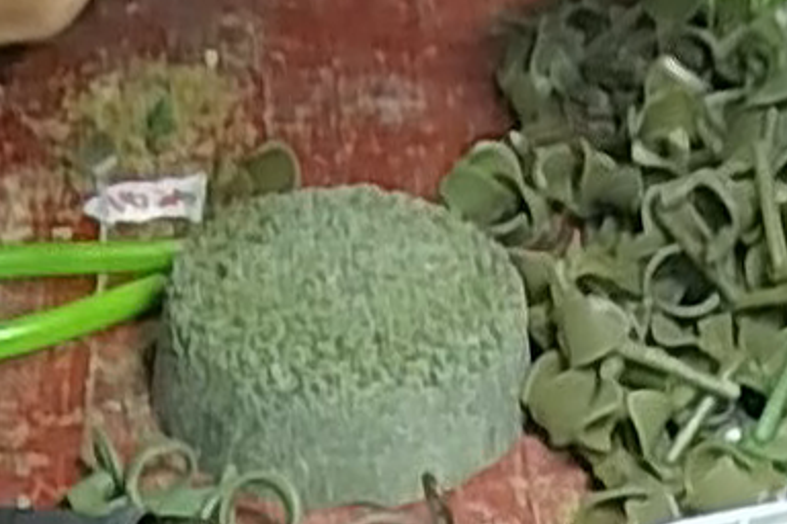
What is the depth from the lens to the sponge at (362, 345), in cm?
45.0
